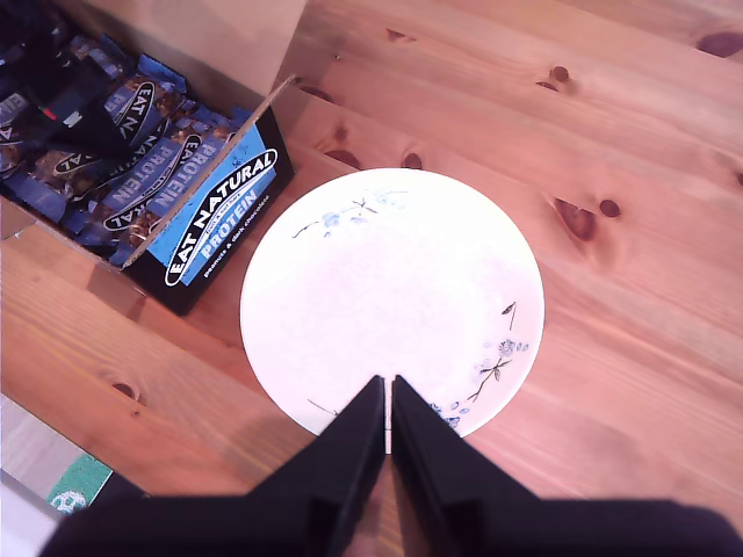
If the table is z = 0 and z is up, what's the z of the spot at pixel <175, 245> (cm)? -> 6.8
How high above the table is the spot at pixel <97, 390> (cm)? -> 0.0
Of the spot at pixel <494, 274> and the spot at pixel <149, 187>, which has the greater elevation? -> spot at pixel <149, 187>
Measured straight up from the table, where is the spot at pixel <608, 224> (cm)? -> 0.0
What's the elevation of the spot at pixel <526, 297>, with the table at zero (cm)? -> 2.9
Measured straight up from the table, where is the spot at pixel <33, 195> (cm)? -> 4.2
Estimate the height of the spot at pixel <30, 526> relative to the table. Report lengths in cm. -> 1.6
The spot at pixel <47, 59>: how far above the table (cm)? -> 14.9
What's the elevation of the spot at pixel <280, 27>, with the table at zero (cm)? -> 11.2
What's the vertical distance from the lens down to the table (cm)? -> 35.0
